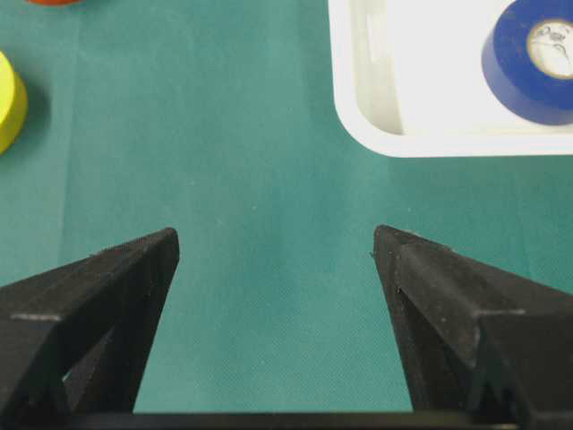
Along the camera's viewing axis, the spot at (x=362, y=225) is 12.0 inches out.
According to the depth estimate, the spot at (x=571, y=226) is 12.1 inches from the camera.
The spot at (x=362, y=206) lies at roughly 12.1 inches from the camera.
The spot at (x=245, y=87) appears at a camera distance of 12.9 inches.
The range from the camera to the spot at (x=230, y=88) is 12.9 inches.
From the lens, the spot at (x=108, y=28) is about 13.3 inches away.
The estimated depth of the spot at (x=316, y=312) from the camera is 11.4 inches.
